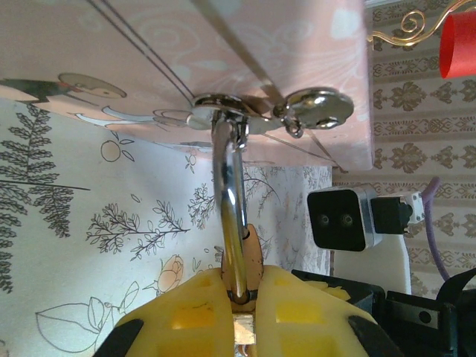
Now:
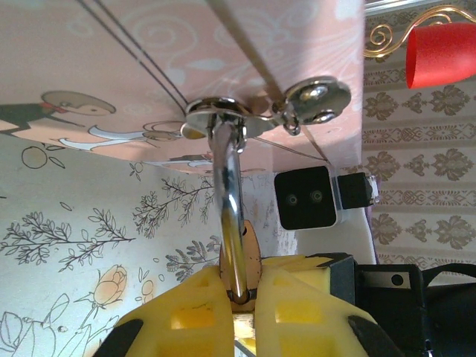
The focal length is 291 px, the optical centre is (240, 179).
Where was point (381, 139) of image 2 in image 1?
[407, 130]
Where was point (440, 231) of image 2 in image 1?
[468, 225]
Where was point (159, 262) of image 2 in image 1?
[209, 253]
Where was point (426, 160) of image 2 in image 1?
[455, 152]
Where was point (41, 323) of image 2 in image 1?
[118, 308]
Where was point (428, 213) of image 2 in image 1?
[456, 207]
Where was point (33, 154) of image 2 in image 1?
[110, 148]
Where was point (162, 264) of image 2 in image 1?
[211, 254]
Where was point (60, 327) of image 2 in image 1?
hidden
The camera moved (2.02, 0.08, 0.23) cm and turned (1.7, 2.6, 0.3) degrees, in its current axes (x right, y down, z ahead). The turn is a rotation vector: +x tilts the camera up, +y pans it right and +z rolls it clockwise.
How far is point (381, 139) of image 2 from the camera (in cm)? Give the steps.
In image 1: (407, 130)
Lens distortion: small
With the camera's turn undone = (407, 130) rotated by (-1.7, -2.6, -0.3) degrees = (389, 139)
Disparity in x = 389 - 381 = 8 px, too small to triangulate
Depth ≈ 66.0 cm
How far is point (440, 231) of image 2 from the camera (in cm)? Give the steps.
In image 1: (468, 225)
Lens distortion: small
With the camera's turn undone = (468, 225) rotated by (-1.7, -2.6, -0.3) degrees = (449, 231)
Disparity in x = 449 - 440 = 9 px, too small to triangulate
Depth ≈ 59.4 cm
